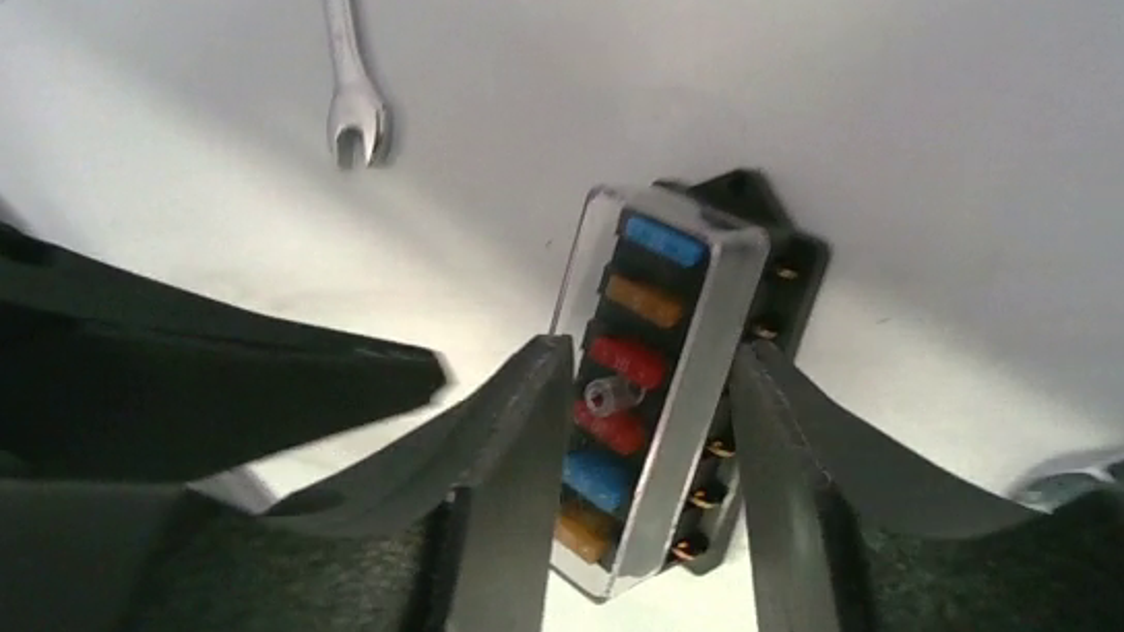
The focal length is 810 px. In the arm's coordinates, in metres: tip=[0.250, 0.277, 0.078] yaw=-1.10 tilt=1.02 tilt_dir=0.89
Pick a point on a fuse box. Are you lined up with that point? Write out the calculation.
Fuse box: at (682, 271)
Going straight down, the gripper lands at: (731, 340)
Gap right in the picture ~ -0.009 m
Gap up in the picture ~ 0.015 m
Picture right, in the arm's axes = (cos(yaw), sin(yaw)) = (cos(-1.10), sin(-1.10)) = (0.454, -0.891)
Picture up, in the arm's axes = (-sin(yaw), cos(yaw)) = (0.891, 0.454)
Move = gap right * picture right + gap up * picture up = -0.009 * (0.454, -0.891) + 0.015 * (0.891, 0.454) = (0.009, 0.015) m
Target = tip + move = (0.250, 0.277) + (0.009, 0.015) = (0.259, 0.292) m
Length of the move = sqrt(0.009**2 + 0.015**2) = 0.017 m
Lined up (within 0.02 m)? 0.017 < 0.02, so yes
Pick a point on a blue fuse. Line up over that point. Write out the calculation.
Blue fuse: at (649, 232)
Going straight down, the gripper lands at: (731, 340)
Gap right in the picture ~ -0.018 m
Gap up in the picture ~ 0.024 m
Picture right, in the arm's axes = (cos(yaw), sin(yaw)) = (cos(-1.10), sin(-1.10)) = (0.454, -0.891)
Picture up, in the arm's axes = (-sin(yaw), cos(yaw)) = (0.891, 0.454)
Move = gap right * picture right + gap up * picture up = -0.018 * (0.454, -0.891) + 0.024 * (0.891, 0.454) = (0.013, 0.027) m
Target = tip + move = (0.250, 0.277) + (0.013, 0.027) = (0.263, 0.304) m
Length of the move = sqrt(0.013**2 + 0.027**2) = 0.030 m
Already lined up (within 0.02 m)? 0.030 >= 0.02, so no
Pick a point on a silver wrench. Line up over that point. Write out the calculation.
Silver wrench: at (360, 112)
Going straight down, the gripper lands at: (731, 340)
Gap right in the picture ~ -0.165 m
Gap up in the picture ~ 0.073 m
Picture right, in the arm's axes = (cos(yaw), sin(yaw)) = (cos(-1.10), sin(-1.10)) = (0.454, -0.891)
Picture up, in the arm's axes = (-sin(yaw), cos(yaw)) = (0.891, 0.454)
Move = gap right * picture right + gap up * picture up = -0.165 * (0.454, -0.891) + 0.073 * (0.891, 0.454) = (-0.010, 0.180) m
Target = tip + move = (0.250, 0.277) + (-0.010, 0.180) = (0.240, 0.457) m
Length of the move = sqrt((-0.010)**2 + 0.180**2) = 0.180 m
Already lined up (within 0.02 m)? 0.180 >= 0.02, so no
